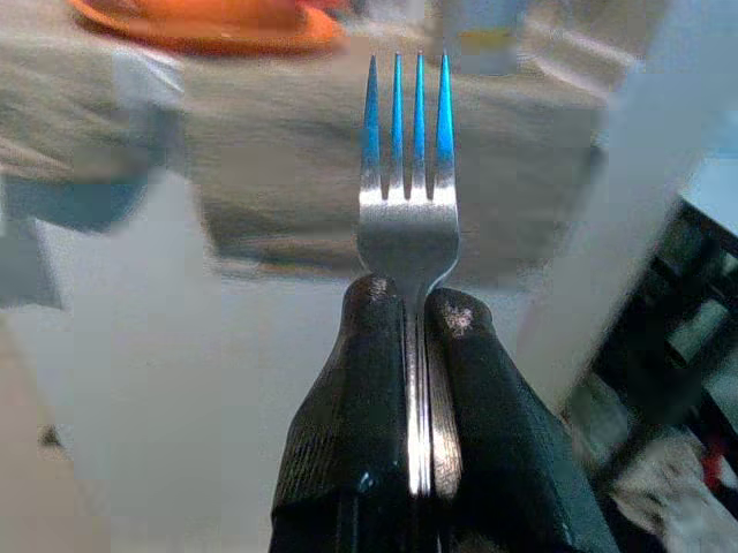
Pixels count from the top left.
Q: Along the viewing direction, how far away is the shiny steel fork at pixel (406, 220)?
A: 117 millimeters, roughly.
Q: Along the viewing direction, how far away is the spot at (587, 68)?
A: 429 millimeters, roughly.
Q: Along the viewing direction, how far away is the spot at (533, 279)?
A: 485 millimeters, roughly.
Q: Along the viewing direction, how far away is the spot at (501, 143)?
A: 385 millimeters, roughly.
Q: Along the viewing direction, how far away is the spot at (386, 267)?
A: 110 millimeters, roughly.
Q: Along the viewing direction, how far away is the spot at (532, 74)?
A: 412 millimeters, roughly.
